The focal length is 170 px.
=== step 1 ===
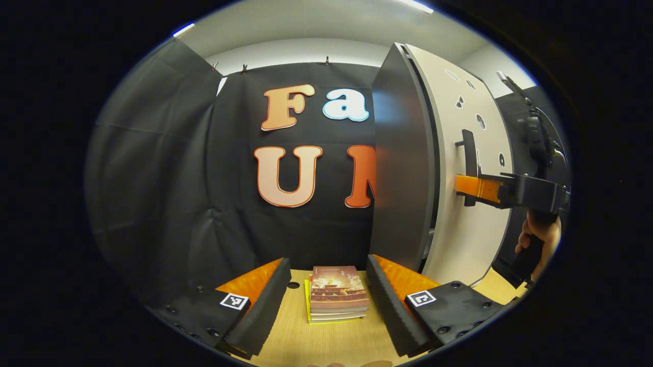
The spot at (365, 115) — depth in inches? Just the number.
28.6
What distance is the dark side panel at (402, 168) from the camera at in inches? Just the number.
15.3
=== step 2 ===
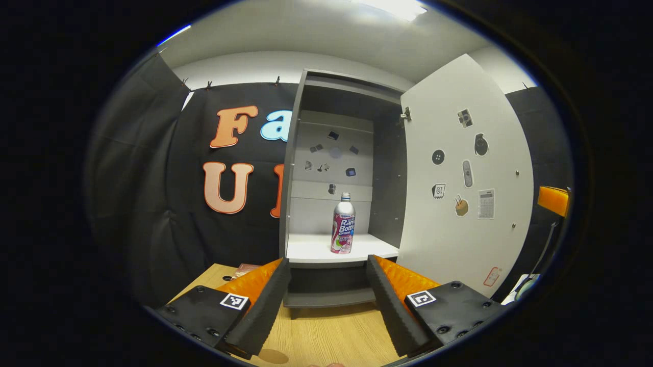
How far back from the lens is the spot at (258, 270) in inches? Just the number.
4.4
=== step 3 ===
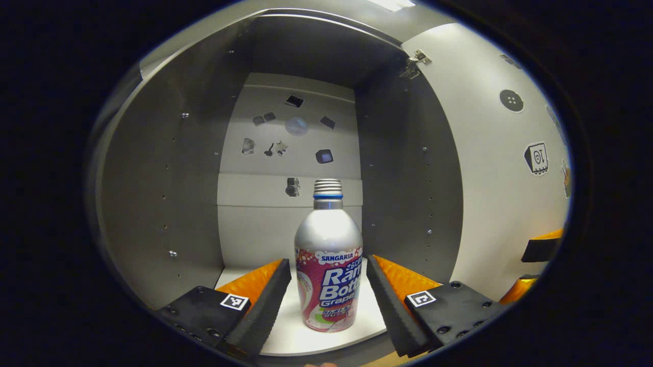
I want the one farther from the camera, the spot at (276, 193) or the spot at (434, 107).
spot at (276, 193)
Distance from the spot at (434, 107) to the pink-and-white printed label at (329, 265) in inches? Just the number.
12.0
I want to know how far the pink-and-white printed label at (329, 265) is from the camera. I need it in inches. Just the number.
4.5
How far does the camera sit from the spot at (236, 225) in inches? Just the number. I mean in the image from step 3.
12.1
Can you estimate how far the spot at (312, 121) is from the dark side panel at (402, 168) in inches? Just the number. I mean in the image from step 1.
20.6
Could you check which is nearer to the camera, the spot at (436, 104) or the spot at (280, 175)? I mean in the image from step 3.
spot at (436, 104)
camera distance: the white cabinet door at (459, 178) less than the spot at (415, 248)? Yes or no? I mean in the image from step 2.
yes
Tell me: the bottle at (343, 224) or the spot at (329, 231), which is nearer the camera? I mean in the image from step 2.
bottle at (343, 224)
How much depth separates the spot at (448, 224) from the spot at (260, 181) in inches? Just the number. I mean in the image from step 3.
5.9
